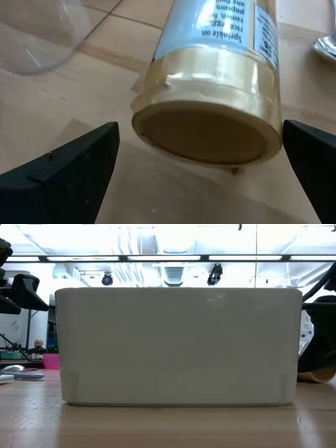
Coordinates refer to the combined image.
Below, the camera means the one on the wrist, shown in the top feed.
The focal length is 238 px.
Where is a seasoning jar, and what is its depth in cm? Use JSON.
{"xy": [215, 59], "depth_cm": 8.3}
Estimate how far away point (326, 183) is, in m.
0.085
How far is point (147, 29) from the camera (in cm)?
18.1
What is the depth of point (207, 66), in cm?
8.2
